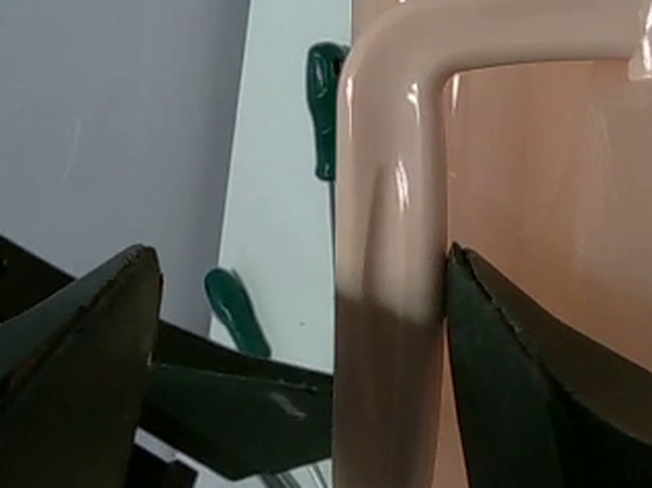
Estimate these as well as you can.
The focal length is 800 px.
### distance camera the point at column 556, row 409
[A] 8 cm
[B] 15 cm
A

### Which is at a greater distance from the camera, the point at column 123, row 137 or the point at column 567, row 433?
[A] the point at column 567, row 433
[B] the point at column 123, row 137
B

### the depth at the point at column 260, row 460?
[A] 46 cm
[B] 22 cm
B

